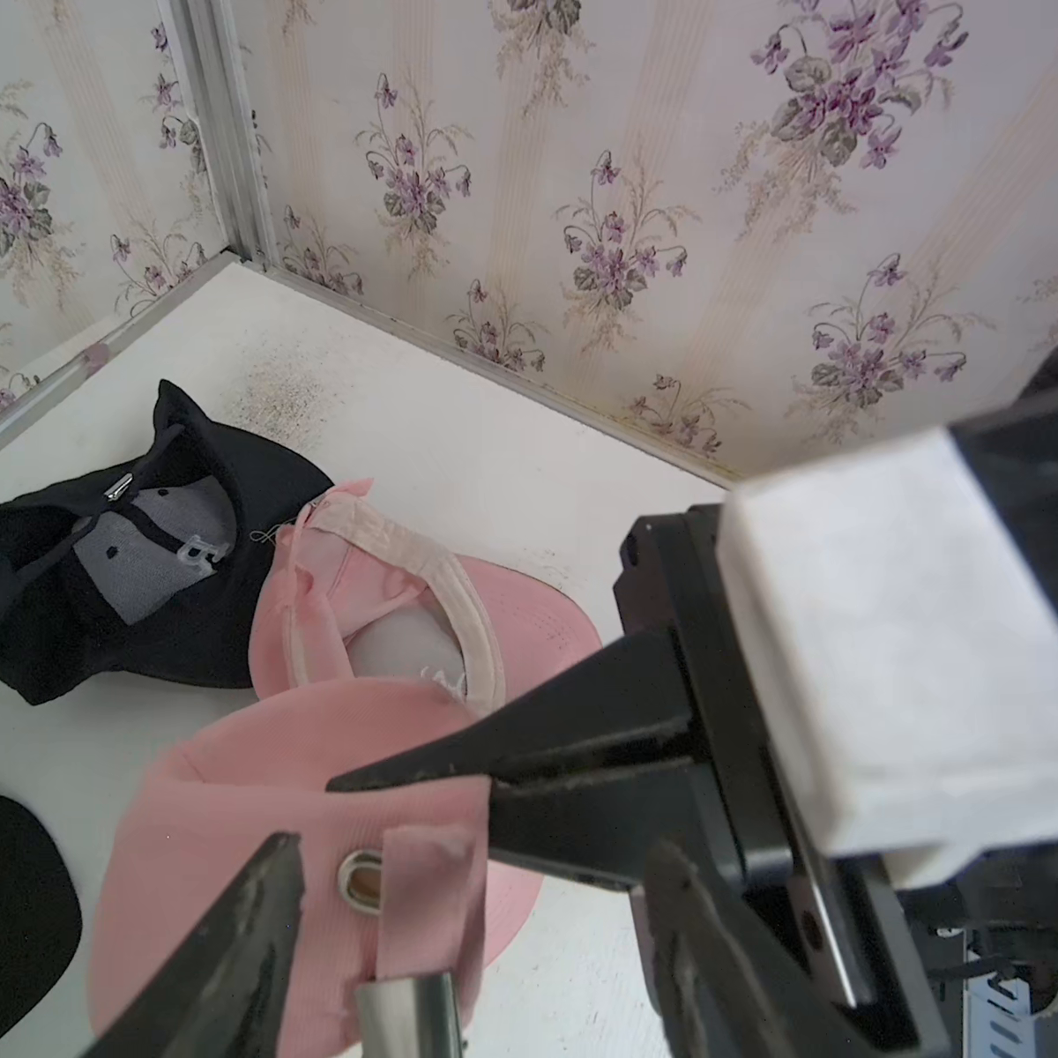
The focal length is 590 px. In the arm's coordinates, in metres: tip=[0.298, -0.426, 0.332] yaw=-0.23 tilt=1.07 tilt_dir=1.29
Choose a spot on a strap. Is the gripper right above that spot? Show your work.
Strap: at (435, 897)
Going straight down, the gripper lands at: (470, 872)
Error right in the picture ~ -0.006 m
Error up in the picture ~ -0.004 m
Picture right, in the arm's axes = (cos(yaw), sin(yaw)) = (cos(-0.23), sin(-0.23)) = (0.974, -0.228)
Picture up, in the arm's axes = (-sin(yaw), cos(yaw)) = (0.228, 0.974)
Move = error right * picture right + error up * picture up = -0.006 * (0.974, -0.228) + (-0.004) * (0.228, 0.974) = (-0.007, -0.003) m
New position = tip + move = (0.298, -0.426) + (-0.007, -0.003) = (0.291, -0.429) m
Length of the move = sqrt((-0.007)**2 + (-0.003)**2) = 0.008 m
Lined up (within 0.02 m)? 0.008 < 0.02, so yes
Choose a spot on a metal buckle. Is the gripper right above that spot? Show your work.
Metal buckle: at (409, 1012)
Going straight down, the gripper lands at: (470, 872)
Error right in the picture ~ -0.010 m
Error up in the picture ~ -0.020 m
Picture right, in the arm's axes = (cos(yaw), sin(yaw)) = (cos(-0.23), sin(-0.23)) = (0.974, -0.228)
Picture up, in the arm's axes = (-sin(yaw), cos(yaw)) = (0.228, 0.974)
Move = error right * picture right + error up * picture up = -0.010 * (0.974, -0.228) + (-0.020) * (0.228, 0.974) = (-0.014, -0.017) m
New position = tip + move = (0.298, -0.426) + (-0.014, -0.017) = (0.284, -0.443) m
Length of the move = sqrt((-0.014)**2 + (-0.017)**2) = 0.022 m
Lined up (within 0.02 m)? 0.022 >= 0.02, so no
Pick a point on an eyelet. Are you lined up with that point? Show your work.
Eyelet: at (363, 875)
Going straight down, the gripper lands at: (470, 872)
Error right in the picture ~ -0.019 m
Error up in the picture ~ 0.000 m
Picture right, in the arm's axes = (cos(yaw), sin(yaw)) = (cos(-0.23), sin(-0.23)) = (0.974, -0.228)
Picture up, in the arm's axes = (-sin(yaw), cos(yaw)) = (0.228, 0.974)
Move = error right * picture right + error up * picture up = -0.019 * (0.974, -0.228) + 0.000 * (0.228, 0.974) = (-0.019, 0.004) m
New position = tip + move = (0.298, -0.426) + (-0.019, 0.004) = (0.279, -0.422) m
Length of the move = sqrt((-0.019)**2 + 0.004**2) = 0.019 m
Lined up (within 0.02 m)? 0.019 < 0.02, so yes
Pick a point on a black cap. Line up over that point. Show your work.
Black cap: at (56, 596)
Going straight down, the gripper lands at: (470, 872)
Error right in the picture ~ -0.270 m
Error up in the picture ~ 0.184 m
Picture right, in the arm's axes = (cos(yaw), sin(yaw)) = (cos(-0.23), sin(-0.23)) = (0.974, -0.228)
Picture up, in the arm's axes = (-sin(yaw), cos(yaw)) = (0.228, 0.974)
Move = error right * picture right + error up * picture up = -0.270 * (0.974, -0.228) + 0.184 * (0.228, 0.974) = (-0.221, 0.241) m
New position = tip + move = (0.298, -0.426) + (-0.221, 0.241) = (0.077, -0.185) m
Length of the move = sqrt((-0.221)**2 + 0.241**2) = 0.327 m
Lined up to begin with (within 0.02 m)? 0.327 >= 0.02, so no
